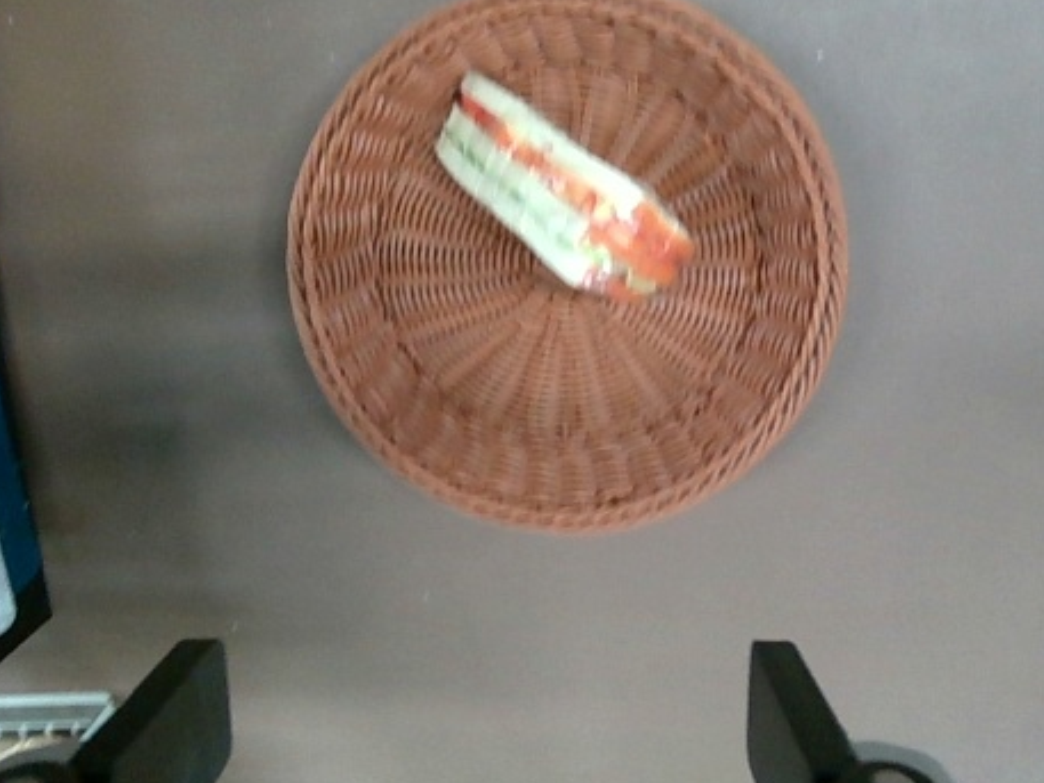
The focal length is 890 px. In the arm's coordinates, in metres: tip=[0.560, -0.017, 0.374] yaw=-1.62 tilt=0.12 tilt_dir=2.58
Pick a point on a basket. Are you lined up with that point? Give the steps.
Basket: at (547, 405)
Where the gripper would land: (572, 292)
Gap right in the image ≈ -0.016 m
Gap up in the image ≈ -0.069 m
Image right, in the arm's axes = (cos(yaw), sin(yaw)) = (cos(-1.62), sin(-1.62)) = (-0.049, -0.999)
Image up, in the arm's axes = (-sin(yaw), cos(yaw)) = (0.999, -0.049)
Move = gap right × image right + gap up × image up = -0.016 × (-0.049, -0.999) + (-0.069) × (0.999, -0.049) = (-0.068, 0.019) m
Target = tip + move = (0.560, -0.017) + (-0.068, 0.019) = (0.492, 0.002) m
Length of the move = √((-0.068)² + 0.019²) = 0.071 m
Lined up (within 0.02 m)? 0.071 ≥ 0.02, so no
